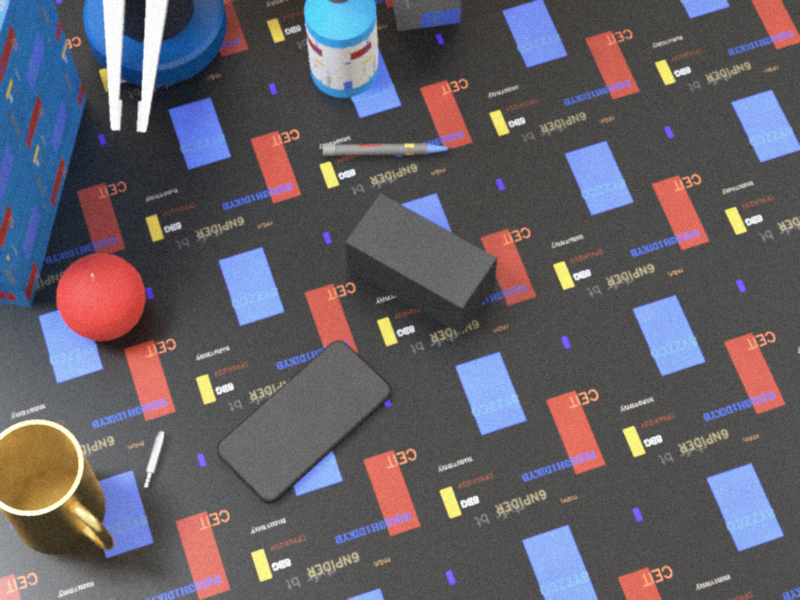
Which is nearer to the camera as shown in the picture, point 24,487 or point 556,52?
point 24,487

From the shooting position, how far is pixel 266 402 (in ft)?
5.130

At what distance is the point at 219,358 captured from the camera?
1591 mm

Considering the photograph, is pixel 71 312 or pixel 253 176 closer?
pixel 71 312

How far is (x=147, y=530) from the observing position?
1524 millimetres

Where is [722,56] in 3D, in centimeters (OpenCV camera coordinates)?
(31.7, -23.9, 171.8)

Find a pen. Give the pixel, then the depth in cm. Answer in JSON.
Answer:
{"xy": [382, 149], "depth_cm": 166.8}

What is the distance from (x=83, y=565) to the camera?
151.2cm

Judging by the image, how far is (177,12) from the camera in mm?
1667

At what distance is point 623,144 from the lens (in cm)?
167.8

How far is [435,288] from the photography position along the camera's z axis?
155.3 centimetres

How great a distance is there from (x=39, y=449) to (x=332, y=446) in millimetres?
254

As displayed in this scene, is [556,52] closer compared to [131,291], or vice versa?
[131,291]

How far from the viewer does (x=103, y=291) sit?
154.2 cm

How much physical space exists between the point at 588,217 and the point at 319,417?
1.053 ft

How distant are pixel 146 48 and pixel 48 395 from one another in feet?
1.336

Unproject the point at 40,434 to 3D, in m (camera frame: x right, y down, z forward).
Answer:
(-0.302, 0.113, 1.470)

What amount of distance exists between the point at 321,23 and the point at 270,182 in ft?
0.531

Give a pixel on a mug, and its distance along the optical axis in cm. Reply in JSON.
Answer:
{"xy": [44, 482], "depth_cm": 153.9}
